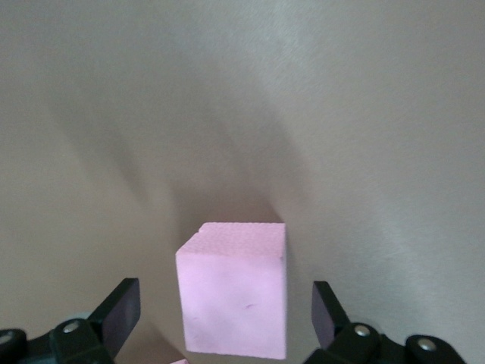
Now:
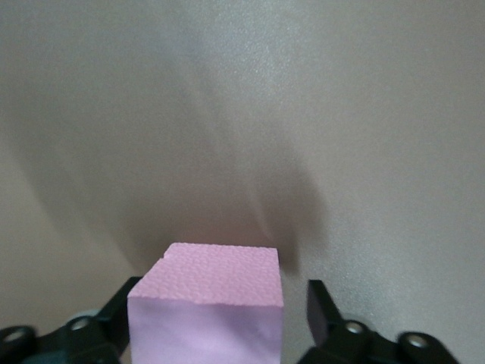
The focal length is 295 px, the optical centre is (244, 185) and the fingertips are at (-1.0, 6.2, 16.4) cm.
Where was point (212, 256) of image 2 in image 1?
[234, 230]
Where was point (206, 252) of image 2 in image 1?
[230, 228]
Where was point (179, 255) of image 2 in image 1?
[210, 230]
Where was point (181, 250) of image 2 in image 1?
[211, 227]
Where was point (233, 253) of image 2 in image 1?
[250, 227]
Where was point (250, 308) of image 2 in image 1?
[258, 258]
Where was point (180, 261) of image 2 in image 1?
[210, 233]
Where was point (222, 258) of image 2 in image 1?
[241, 230]
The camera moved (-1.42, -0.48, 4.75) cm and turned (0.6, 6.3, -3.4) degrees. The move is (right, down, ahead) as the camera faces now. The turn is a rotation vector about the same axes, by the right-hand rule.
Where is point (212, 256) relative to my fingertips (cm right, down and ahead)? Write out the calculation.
In image 1: (234, 230)
Lens distortion: small
Without the rotation = (234, 230) rotated by (-0.6, -6.3, 3.4) degrees = (198, 232)
Disparity in y = 232 - 256 = -24 px
Pixels from centre = 232 - 185 = 47 px
Depth = (focal length · move down - pixels from centre · move ahead) / disparity = (295 · (-0.48) - 47 · 4.75) / (-24) = (-141.6 - 223.25) / (-24) = -364.85 / (-24) = 15.2 cm
Right of the camera = (x - centre x) · depth / focal length = (212 - 244) · 15.2 / 295 = -1.6 cm
Down from the camera = (y - centre y) · depth / focal length = (256 - 185) · 15.2 / 295 = 3.7 cm
From the fingertips = (right, down, depth) - fingertips = (-1.6, 3.7, 15.2) - (-1.0, 6.2, 16.4) = (-0.6, -2.5, -1.2) cm
Between the fingers? no
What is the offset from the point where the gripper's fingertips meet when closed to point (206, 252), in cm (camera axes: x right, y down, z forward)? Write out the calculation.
In image 1: (230, 228)
Lens distortion: small
Without the rotation = (230, 228) rotated by (-0.6, -6.3, 3.4) degrees = (194, 230)
Disparity in y = 230 - 252 = -22 px
Pixels from centre = 230 - 185 = 45 px
Depth = (focal length · move down - pixels from centre · move ahead) / disparity = (295 · (-0.48) - 45 · 4.75) / (-22) = (-141.6 - 213.75) / (-22) = -355.35 / (-22) = 16.2 cm
Right of the camera = (x - centre x) · depth / focal length = (206 - 244) · 16.2 / 295 = -2.1 cm
Down from the camera = (y - centre y) · depth / focal length = (252 - 185) · 16.2 / 295 = 3.7 cm
From the fingertips = (right, down, depth) - fingertips = (-2.1, 3.7, 16.2) - (-1.0, 6.2, 16.4) = (-1.1, -2.5, -0.2) cm
Between the fingers? no
